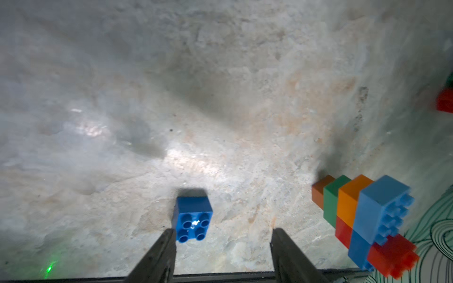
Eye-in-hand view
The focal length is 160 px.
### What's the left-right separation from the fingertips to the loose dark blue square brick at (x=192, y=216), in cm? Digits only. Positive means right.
-2.7

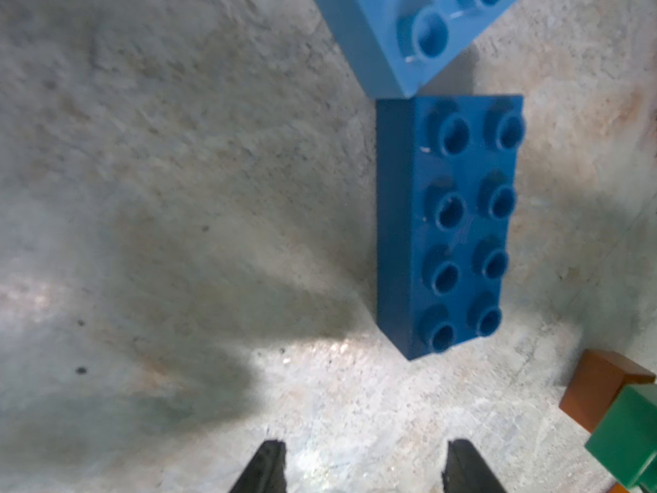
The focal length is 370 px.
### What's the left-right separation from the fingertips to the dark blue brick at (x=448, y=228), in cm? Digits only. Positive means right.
2.0

